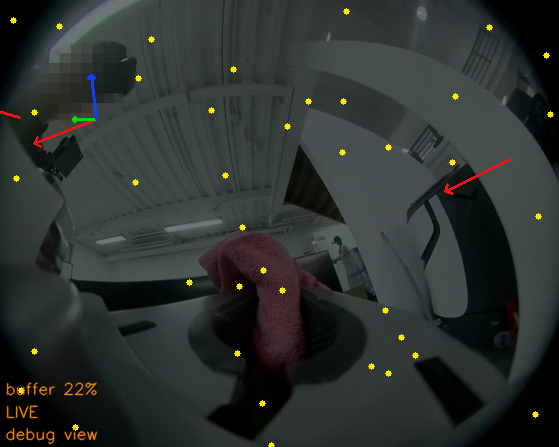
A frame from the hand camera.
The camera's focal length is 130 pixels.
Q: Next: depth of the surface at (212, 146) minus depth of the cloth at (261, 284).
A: by 147 centimeters
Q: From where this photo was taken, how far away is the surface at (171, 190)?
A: It's 194 centimeters away.
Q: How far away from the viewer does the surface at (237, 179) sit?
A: 222 centimeters from the camera.
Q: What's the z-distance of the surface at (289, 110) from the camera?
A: I'd say 118 centimeters.
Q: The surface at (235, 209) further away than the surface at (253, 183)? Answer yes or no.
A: Yes.
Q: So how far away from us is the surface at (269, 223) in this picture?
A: The surface at (269, 223) sits about 336 centimeters away.
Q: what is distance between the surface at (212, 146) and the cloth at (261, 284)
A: Best guess: 203 centimeters.
